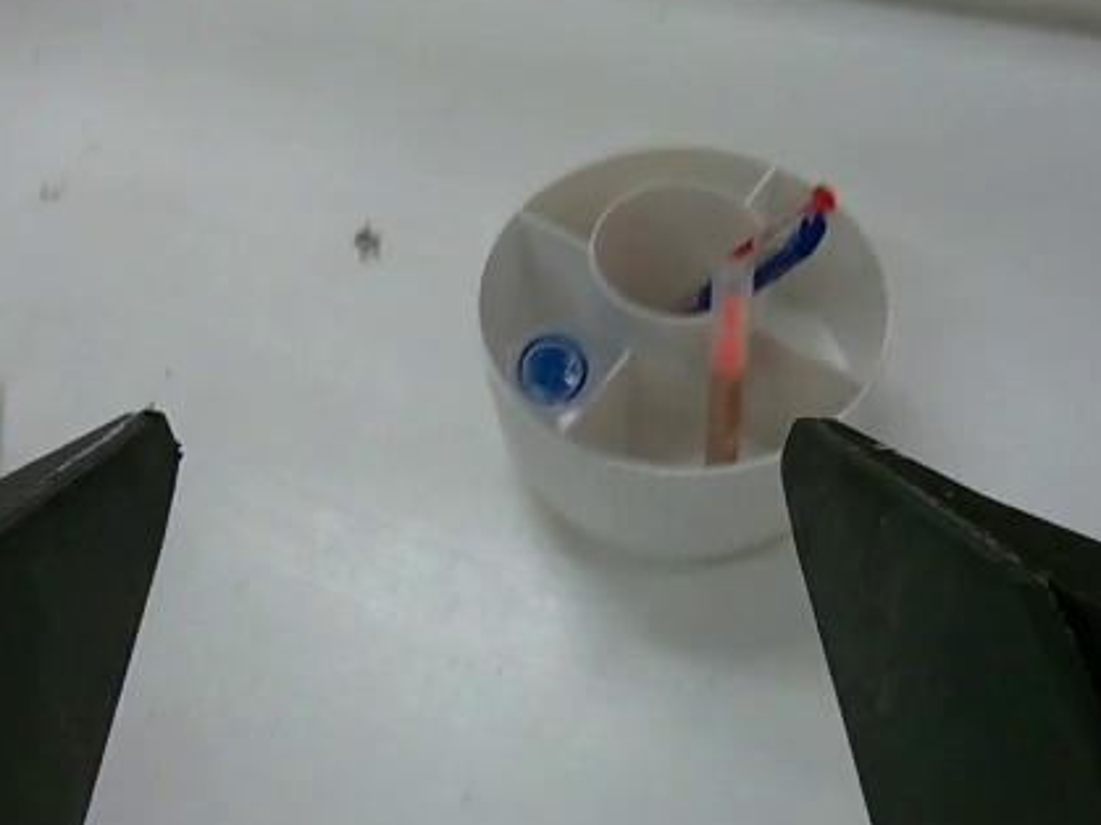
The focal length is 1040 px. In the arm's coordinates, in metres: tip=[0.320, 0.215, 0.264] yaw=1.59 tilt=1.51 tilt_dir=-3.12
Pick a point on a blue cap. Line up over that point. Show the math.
Blue cap: pixel (553, 361)
Going straight down, the gripper lands at: (579, 817)
Offset right in the picture ≈ 0.005 m (as if seen from straight overhead; perspective puts the point's pixel left of the landing spot)
Offset up in the picture ≈ 0.116 m
Picture right, in the arm's axes = (cos(yaw), sin(yaw)) = (cos(1.59), sin(1.59)) = (-0.019, 1.000)
Picture up, in the arm's axes = (-sin(yaw), cos(yaw)) = (-1.000, -0.019)
Move = offset right · picture right + offset up · picture up = 0.005 · (-0.019, 1.000) + 0.116 · (-1.000, -0.019) = (-0.116, 0.003) m
Goal = tip + move = (0.320, 0.215) + (-0.116, 0.003) = (0.204, 0.218) m
Distance to move = √((-0.116)² + 0.003²) = 0.116 m
Lined up before the move (within 0.02 m)? 0.116 ≥ 0.02, so no
